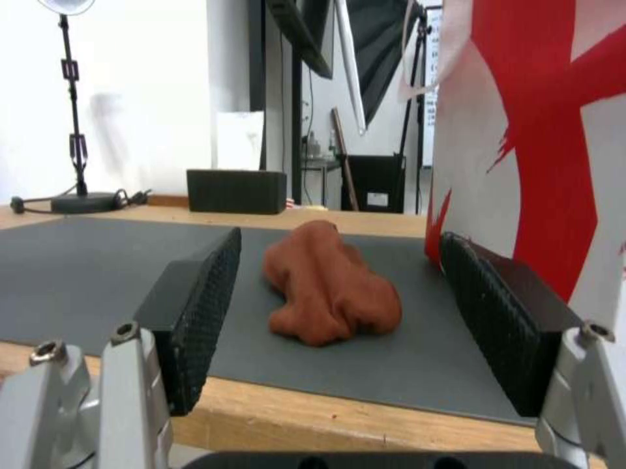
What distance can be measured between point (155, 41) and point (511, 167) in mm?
924

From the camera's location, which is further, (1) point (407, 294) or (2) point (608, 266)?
(1) point (407, 294)

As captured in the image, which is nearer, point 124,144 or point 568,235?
point 568,235

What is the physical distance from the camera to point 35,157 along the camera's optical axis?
1001 millimetres

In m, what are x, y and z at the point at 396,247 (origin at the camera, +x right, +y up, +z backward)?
(0.136, -0.014, -0.516)

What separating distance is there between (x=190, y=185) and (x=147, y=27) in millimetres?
370

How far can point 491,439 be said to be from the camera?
6.67 inches

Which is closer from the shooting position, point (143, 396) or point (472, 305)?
point (143, 396)

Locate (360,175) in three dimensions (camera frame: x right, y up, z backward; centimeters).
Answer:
(41.8, 39.4, -276.9)

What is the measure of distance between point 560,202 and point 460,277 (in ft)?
0.390

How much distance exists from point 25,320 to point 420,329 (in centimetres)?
34.3

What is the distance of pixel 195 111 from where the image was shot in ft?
2.864

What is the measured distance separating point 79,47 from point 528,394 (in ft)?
3.870

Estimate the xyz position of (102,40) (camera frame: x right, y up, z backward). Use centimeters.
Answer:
(-59.2, 41.4, -89.2)

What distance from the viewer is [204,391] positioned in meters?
0.201

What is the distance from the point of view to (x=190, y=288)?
0.102 m

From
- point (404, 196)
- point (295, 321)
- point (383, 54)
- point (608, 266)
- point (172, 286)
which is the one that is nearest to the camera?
point (172, 286)

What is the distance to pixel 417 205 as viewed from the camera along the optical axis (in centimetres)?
253.4

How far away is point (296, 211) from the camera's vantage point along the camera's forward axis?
83.4 centimetres

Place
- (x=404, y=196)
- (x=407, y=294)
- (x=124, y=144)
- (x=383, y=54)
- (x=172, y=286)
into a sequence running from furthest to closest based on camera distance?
(x=404, y=196) > (x=383, y=54) > (x=124, y=144) > (x=407, y=294) > (x=172, y=286)

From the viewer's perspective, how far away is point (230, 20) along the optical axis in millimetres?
935

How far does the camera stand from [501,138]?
0.816ft

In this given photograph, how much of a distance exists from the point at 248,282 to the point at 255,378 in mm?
159
